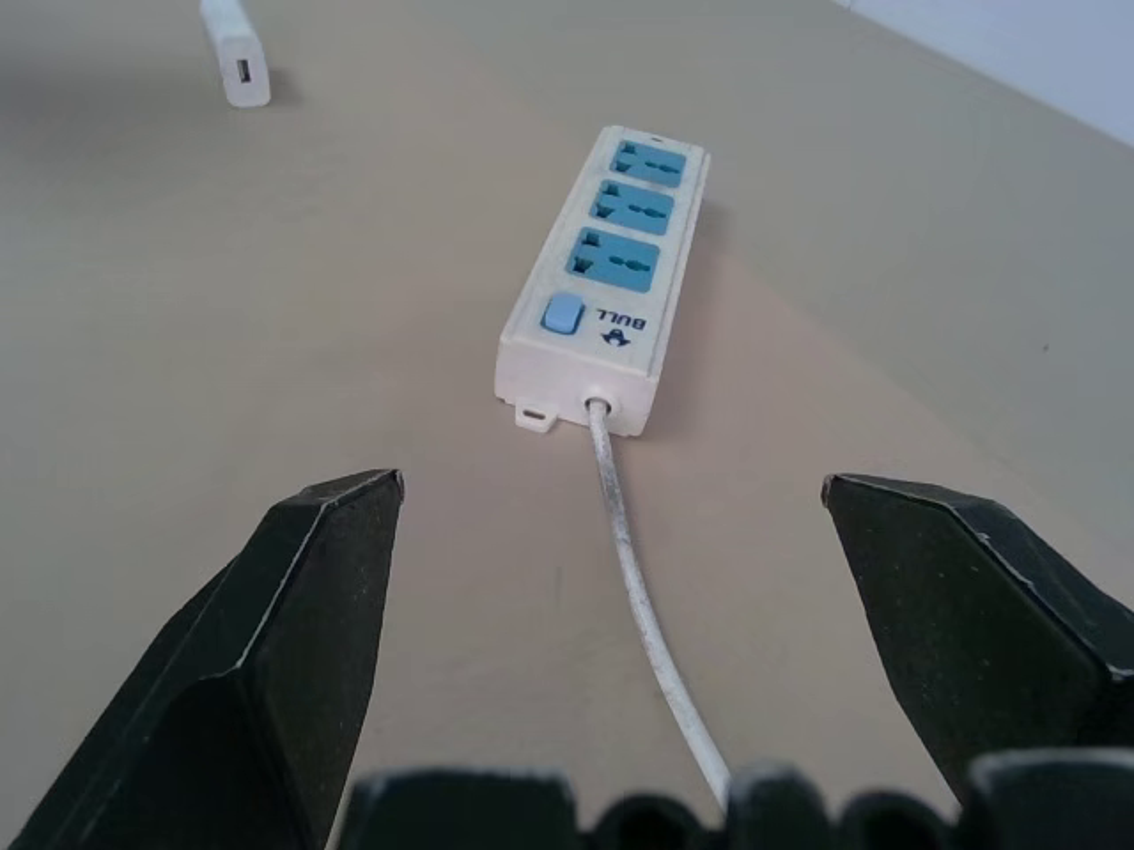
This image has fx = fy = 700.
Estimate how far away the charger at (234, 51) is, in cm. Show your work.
Real size ≈ 2.4 cm
Edges: (217, 57), (261, 44)
Size in pixels = √((261 - 217)² + (57 - 44)²) = 46 px
Depth = focal length × real size / size in pixels = 700 × 2.4 / 46 = 36.5 cm
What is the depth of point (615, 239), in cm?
28.4
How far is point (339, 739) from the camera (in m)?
0.07
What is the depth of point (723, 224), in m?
0.38
